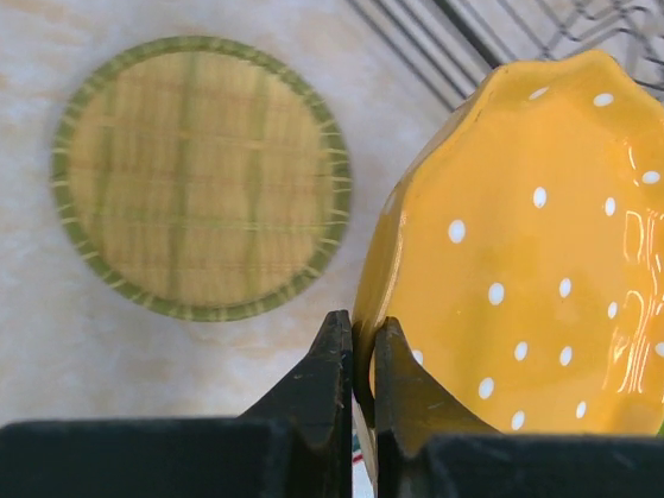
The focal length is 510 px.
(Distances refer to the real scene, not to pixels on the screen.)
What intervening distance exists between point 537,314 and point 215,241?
21.0 cm

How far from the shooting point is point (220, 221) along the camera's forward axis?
1.100 ft

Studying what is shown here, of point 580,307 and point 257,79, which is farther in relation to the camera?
point 257,79

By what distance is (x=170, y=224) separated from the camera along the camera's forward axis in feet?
1.06

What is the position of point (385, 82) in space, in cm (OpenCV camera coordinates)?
(4.1, -12.7, 39.5)

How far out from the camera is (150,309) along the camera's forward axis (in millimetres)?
305

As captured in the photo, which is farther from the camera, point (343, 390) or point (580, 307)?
point (580, 307)

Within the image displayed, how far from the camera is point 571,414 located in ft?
0.69

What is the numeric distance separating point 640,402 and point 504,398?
89 millimetres

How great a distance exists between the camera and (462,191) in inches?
6.43

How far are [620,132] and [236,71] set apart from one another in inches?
9.23

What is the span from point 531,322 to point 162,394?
0.767 feet

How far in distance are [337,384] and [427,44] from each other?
1.235ft

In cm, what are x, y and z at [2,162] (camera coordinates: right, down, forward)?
(-19.0, -5.0, 30.9)

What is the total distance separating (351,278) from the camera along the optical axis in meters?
0.37

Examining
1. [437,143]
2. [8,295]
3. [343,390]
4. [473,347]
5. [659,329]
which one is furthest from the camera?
[8,295]

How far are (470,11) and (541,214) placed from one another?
12.12 inches

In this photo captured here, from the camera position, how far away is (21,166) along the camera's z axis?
31.2 cm

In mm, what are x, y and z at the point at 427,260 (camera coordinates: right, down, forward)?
(30, 4, 159)

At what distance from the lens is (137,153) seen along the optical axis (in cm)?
32.1

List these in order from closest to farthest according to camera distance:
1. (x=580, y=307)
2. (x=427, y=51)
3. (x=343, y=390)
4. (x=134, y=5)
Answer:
(x=343, y=390) < (x=580, y=307) < (x=134, y=5) < (x=427, y=51)

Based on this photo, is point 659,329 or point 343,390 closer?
point 343,390

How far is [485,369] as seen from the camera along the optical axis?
17.8 cm
